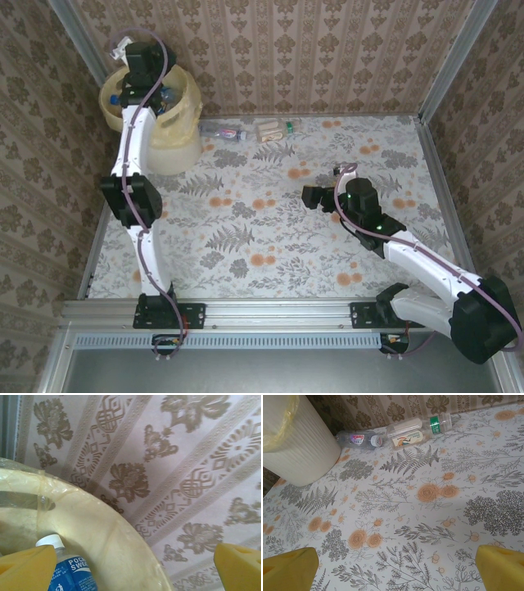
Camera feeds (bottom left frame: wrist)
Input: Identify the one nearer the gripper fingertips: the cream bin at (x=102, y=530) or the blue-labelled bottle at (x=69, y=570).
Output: cream bin
